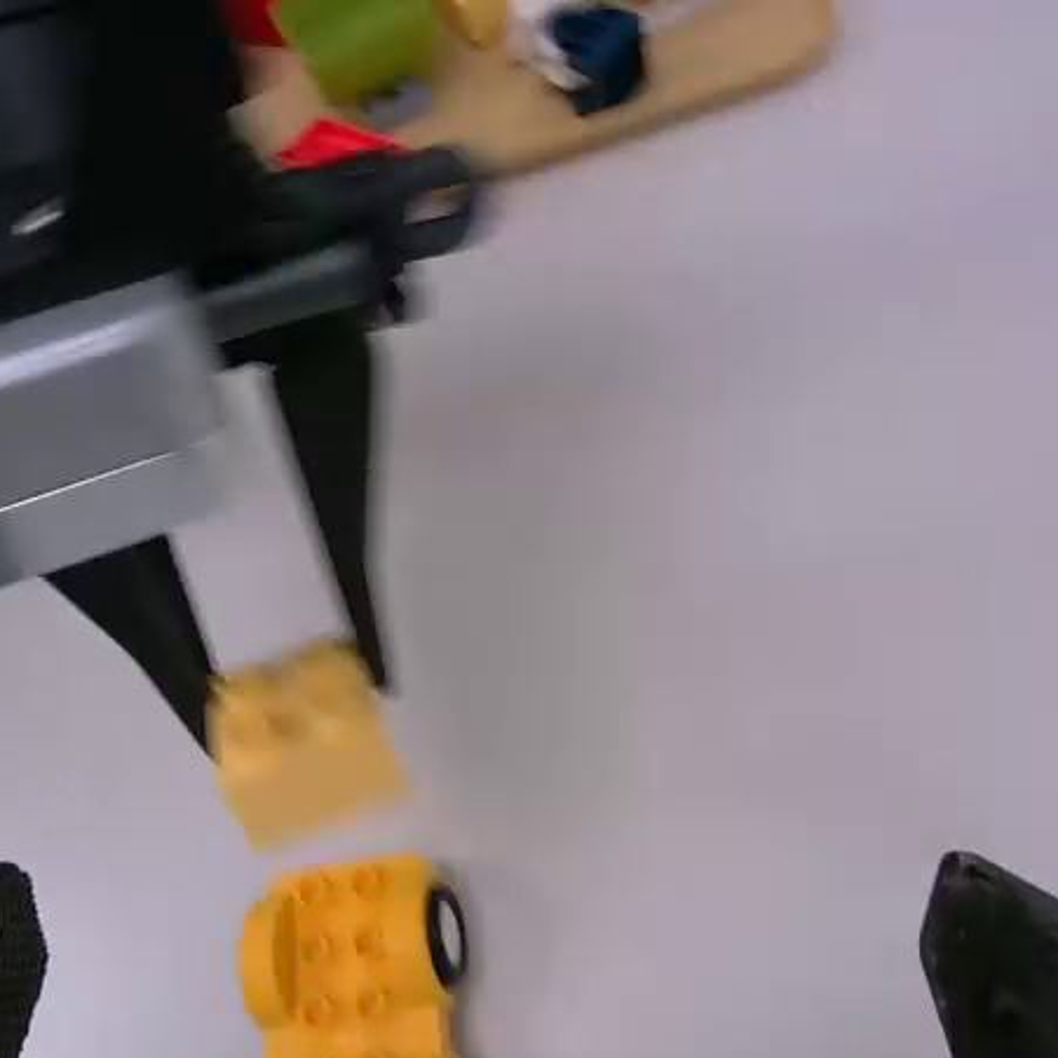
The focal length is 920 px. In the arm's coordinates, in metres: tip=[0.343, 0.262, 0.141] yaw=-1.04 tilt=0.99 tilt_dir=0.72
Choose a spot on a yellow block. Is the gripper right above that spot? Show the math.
Yellow block: pixel (306, 751)
Spot straight below the gripper: (668, 1019)
Offset right in the picture ≈ -0.051 m
Offset up in the picture ≈ 0.039 m
Picture right, in the arm's axes = (cos(yaw), sin(yaw)) = (cos(-1.04), sin(-1.04)) = (0.506, -0.862)
Picture up, in the arm's axes = (-sin(yaw), cos(yaw)) = (0.862, 0.506)
Move = offset right · picture right + offset up · picture up = -0.051 · (0.506, -0.862) + 0.039 · (0.862, 0.506) = (0.008, 0.064) m
Goal = tip + move = (0.343, 0.262) + (0.008, 0.064) = (0.351, 0.326) m
Length of the move = √(0.008² + 0.064²) = 0.064 m
Lined up (within 0.02 m)? 0.064 ≥ 0.02, so no
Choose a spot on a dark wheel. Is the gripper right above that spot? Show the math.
Dark wheel: pixel (446, 916)
Spot straight below the gripper: (668, 1019)
Offset right in the picture ≈ -0.063 m
Offset up in the picture ≈ 0.029 m
Picture right, in the arm's axes = (cos(yaw), sin(yaw)) = (cos(-1.04), sin(-1.04)) = (0.506, -0.862)
Picture up, in the arm's axes = (-sin(yaw), cos(yaw)) = (0.862, 0.506)
Move = offset right · picture right + offset up · picture up = -0.063 · (0.506, -0.862) + 0.029 · (0.862, 0.506) = (-0.007, 0.069) m
Goal = tip + move = (0.343, 0.262) + (-0.007, 0.069) = (0.336, 0.331) m
Length of the move = √((-0.007)² + 0.069²) = 0.069 m
Lined up (within 0.02 m)? 0.069 ≥ 0.02, so no
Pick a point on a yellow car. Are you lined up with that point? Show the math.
Yellow car: pixel (353, 948)
Spot straight below the gripper: (668, 1019)
Offset right in the picture ≈ -0.082 m
Offset up in the picture ≈ 0.018 m
Picture right, in the arm's axes = (cos(yaw), sin(yaw)) = (cos(-1.04), sin(-1.04)) = (0.506, -0.862)
Picture up, in the arm's axes = (-sin(yaw), cos(yaw)) = (0.862, 0.506)
Move = offset right · picture right + offset up · picture up = -0.082 · (0.506, -0.862) + 0.018 · (0.862, 0.506) = (-0.026, 0.080) m
Goal = tip + move = (0.343, 0.262) + (-0.026, 0.080) = (0.317, 0.342) m
Length of the move = √((-0.026)² + 0.080²) = 0.084 m
Lined up (within 0.02 m)? 0.084 ≥ 0.02, so no
